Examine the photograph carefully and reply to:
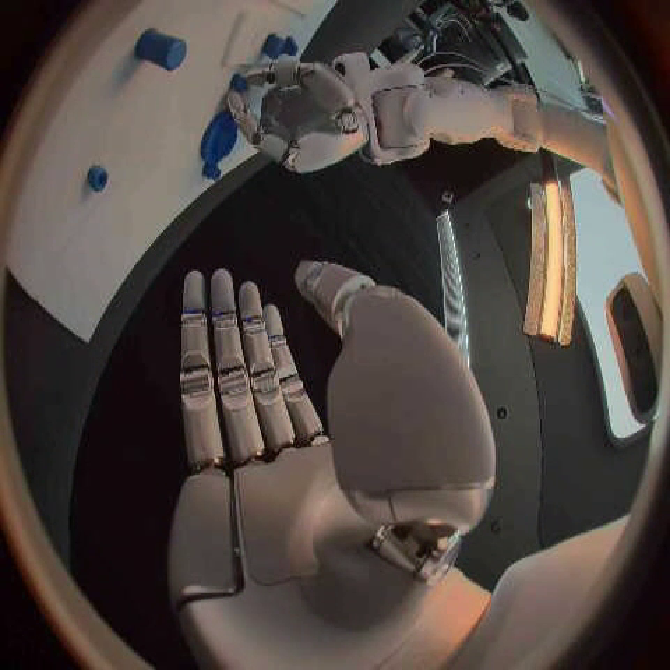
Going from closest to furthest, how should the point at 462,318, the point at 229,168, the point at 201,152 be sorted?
the point at 201,152 < the point at 229,168 < the point at 462,318

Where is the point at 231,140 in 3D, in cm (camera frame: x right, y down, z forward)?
(-12.8, -19.9, 17.3)

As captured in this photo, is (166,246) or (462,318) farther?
(462,318)

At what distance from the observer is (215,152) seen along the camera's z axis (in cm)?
16.9

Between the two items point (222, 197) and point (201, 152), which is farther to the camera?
point (222, 197)

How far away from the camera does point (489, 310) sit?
148.2 cm

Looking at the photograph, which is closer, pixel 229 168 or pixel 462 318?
pixel 229 168

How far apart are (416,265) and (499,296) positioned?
3.064 feet

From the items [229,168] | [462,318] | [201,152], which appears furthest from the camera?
[462,318]

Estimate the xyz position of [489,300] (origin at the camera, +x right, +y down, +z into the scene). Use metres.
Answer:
(1.609, -0.272, 1.503)

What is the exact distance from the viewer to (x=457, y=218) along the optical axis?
2.087m

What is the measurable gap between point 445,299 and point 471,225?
2.918 feet

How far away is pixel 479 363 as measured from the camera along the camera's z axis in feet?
4.750

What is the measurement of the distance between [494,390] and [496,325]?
0.493 meters

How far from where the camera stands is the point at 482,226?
1.707 metres

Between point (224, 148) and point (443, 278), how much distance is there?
2522mm

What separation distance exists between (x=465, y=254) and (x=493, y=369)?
3.901 feet

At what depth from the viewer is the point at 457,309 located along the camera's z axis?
182.9cm

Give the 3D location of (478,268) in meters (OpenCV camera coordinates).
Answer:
(1.656, -0.590, 1.689)

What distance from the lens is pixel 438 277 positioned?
2.015 m

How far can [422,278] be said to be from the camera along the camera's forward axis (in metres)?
1.571

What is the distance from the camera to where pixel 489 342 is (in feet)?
4.640

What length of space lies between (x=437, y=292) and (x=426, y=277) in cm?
35.3
